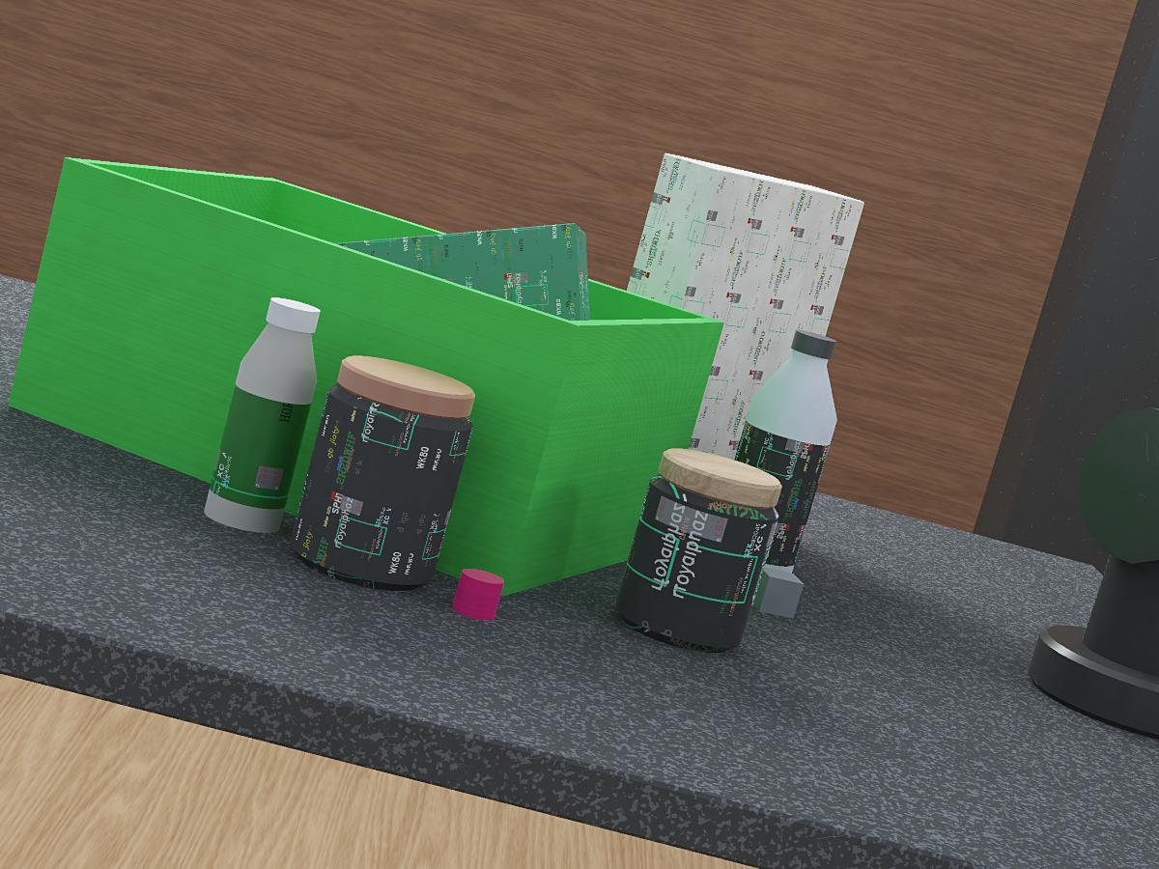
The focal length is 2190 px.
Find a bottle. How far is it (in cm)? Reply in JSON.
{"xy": [266, 422], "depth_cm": 129.3}
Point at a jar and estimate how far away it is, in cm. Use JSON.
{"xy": [698, 551], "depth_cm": 129.5}
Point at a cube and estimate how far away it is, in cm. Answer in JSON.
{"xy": [778, 593], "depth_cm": 145.8}
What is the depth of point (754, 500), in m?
1.298
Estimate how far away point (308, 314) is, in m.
1.294
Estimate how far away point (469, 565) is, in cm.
132.7
